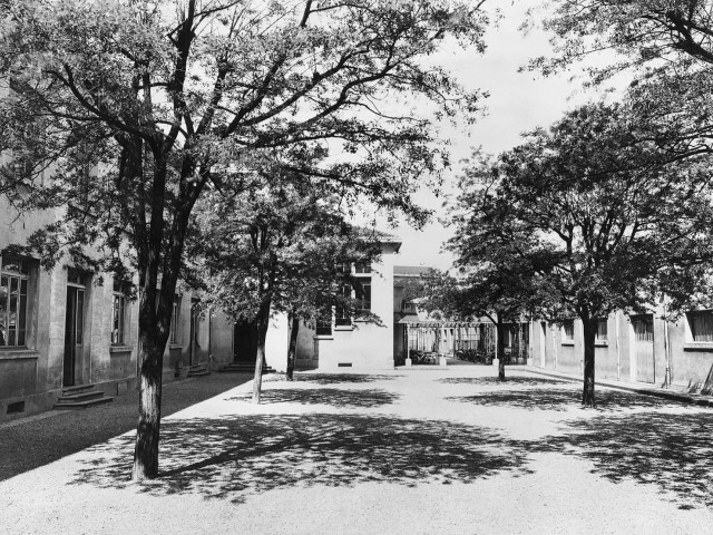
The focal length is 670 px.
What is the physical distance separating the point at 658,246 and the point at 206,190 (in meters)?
7.43

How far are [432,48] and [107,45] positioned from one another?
3.32 m

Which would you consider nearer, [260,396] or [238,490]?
[238,490]

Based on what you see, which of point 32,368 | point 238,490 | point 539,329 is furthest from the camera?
point 539,329

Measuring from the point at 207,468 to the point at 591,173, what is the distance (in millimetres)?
6114

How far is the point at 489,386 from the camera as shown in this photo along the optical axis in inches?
892

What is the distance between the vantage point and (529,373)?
32039 millimetres

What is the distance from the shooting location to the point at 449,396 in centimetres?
1831

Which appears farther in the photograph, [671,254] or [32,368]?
[32,368]

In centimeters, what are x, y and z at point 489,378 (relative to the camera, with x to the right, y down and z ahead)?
(539, 449, 2721)

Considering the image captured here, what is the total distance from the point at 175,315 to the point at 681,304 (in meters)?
18.8

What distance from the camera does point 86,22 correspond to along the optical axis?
569 cm

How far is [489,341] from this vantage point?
44099mm

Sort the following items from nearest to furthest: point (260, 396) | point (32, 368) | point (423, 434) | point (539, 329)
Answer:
point (423, 434), point (32, 368), point (260, 396), point (539, 329)

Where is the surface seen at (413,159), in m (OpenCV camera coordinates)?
(0.70, -1.32, 8.24)

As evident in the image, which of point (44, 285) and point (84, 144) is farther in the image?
point (44, 285)

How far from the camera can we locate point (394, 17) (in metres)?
6.96

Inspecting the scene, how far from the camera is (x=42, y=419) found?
12453mm

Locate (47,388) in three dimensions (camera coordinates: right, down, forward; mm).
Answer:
(-6436, 2517, 14067)

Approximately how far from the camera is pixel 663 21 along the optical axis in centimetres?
723

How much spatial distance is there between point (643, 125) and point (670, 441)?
16.8ft

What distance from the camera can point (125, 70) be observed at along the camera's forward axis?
6.19 m

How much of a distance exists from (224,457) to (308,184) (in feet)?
11.9
